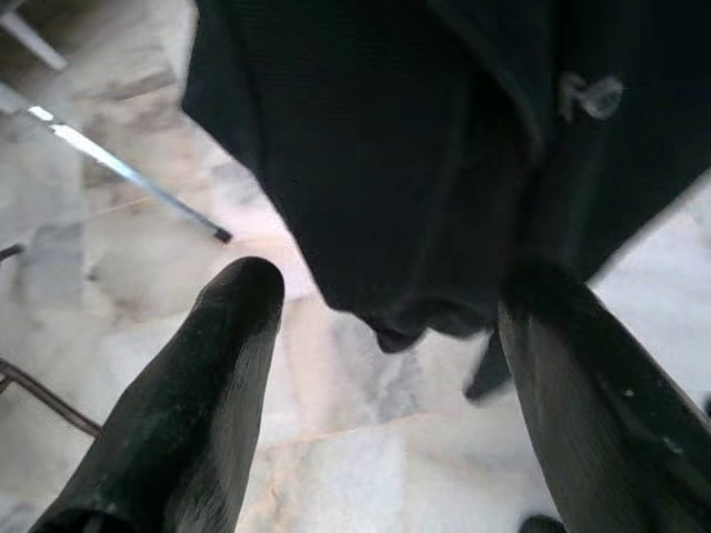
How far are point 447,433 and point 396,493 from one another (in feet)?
0.393

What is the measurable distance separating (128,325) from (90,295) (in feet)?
0.436

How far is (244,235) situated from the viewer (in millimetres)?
890

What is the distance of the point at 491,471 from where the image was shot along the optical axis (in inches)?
25.53

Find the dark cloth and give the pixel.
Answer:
(421,144)

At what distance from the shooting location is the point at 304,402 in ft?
2.460

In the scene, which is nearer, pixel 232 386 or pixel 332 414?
pixel 232 386

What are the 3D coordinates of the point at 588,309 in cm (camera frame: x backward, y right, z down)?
(-7.3, 3.9, 0.7)

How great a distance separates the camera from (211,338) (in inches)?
2.58

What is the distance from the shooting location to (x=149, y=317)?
2.896 ft

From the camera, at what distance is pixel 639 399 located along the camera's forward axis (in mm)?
62

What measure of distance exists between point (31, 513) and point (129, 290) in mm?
443

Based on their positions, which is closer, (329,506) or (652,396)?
(652,396)

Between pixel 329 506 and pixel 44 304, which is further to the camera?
pixel 44 304

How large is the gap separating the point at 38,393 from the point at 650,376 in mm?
932

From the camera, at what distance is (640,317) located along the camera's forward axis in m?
0.658

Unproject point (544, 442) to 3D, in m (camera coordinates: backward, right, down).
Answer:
(-0.079, 0.034, 0.031)

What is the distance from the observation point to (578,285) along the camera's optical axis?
80mm
